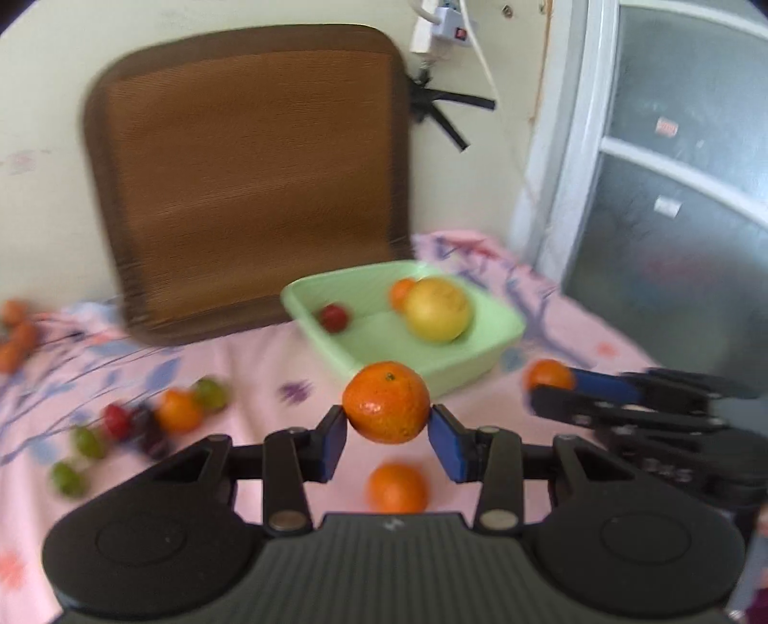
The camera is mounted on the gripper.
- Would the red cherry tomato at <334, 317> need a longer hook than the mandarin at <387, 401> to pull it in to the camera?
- yes
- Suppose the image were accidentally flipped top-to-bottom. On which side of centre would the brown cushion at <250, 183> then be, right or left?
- left
